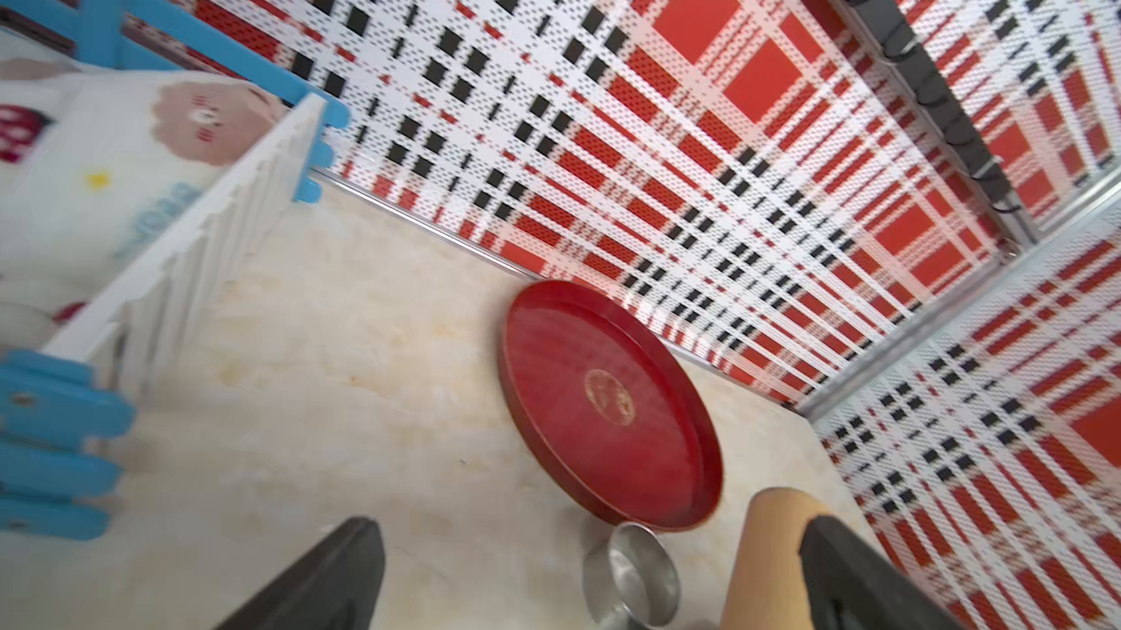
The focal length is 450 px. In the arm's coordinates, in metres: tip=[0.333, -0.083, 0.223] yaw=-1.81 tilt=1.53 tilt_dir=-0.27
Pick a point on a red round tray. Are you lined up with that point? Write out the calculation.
Red round tray: at (608, 410)
Spot straight below the gripper: below the picture
Gap right in the picture ≈ 0.170 m
Gap up in the picture ≈ 0.307 m
Picture right, in the arm's axes = (cos(yaw), sin(yaw)) = (cos(-1.81), sin(-1.81)) = (-0.237, -0.972)
Picture up, in the arm's axes = (-sin(yaw), cos(yaw)) = (0.972, -0.237)
Move = gap right * picture right + gap up * picture up = 0.170 * (-0.237, -0.972) + 0.307 * (0.972, -0.237) = (0.258, -0.238) m
Goal = tip + move = (0.333, -0.083) + (0.258, -0.238) = (0.591, -0.321) m
Distance to move = sqrt(0.258^2 + (-0.238)^2) = 0.351 m
Lined up (within 0.02 m)? 0.351 >= 0.02, so no
